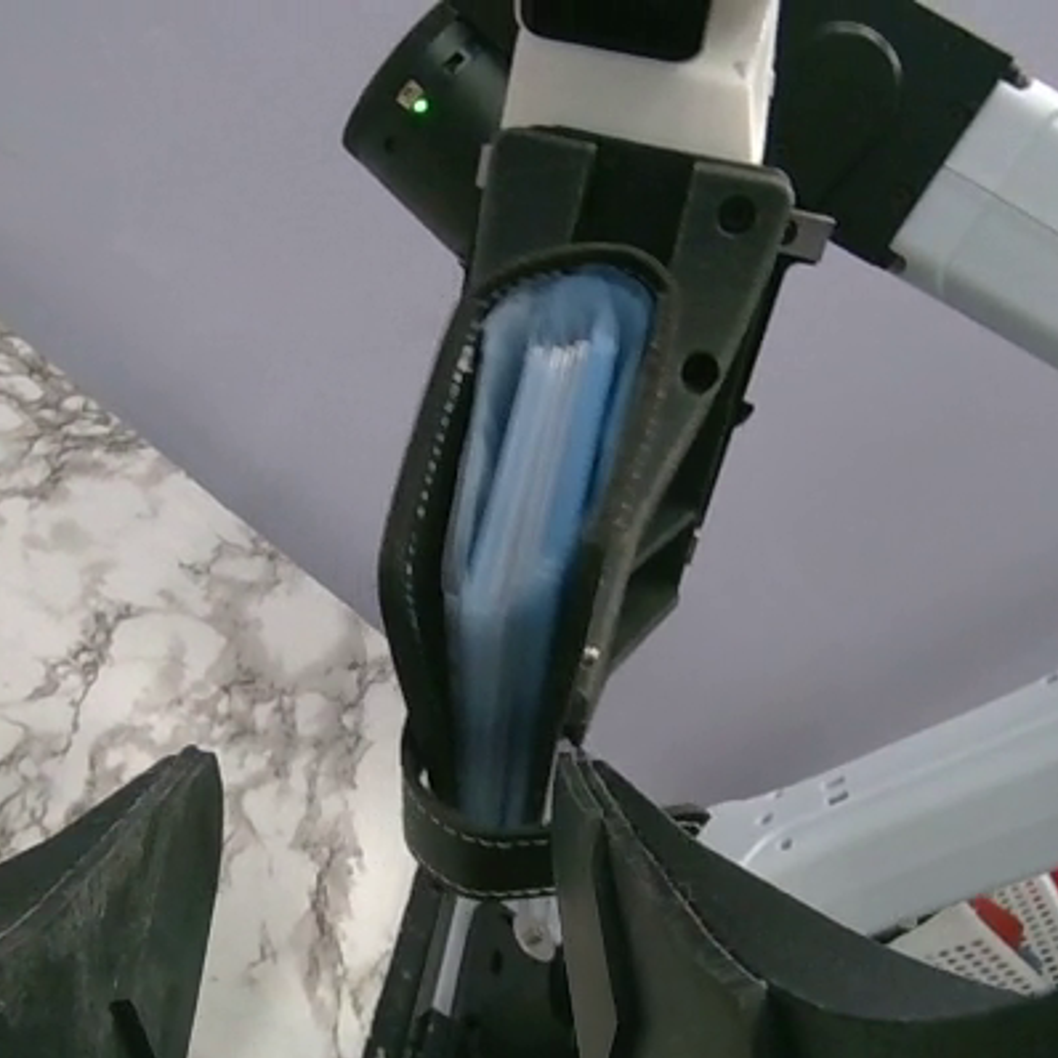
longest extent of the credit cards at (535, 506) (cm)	8.5
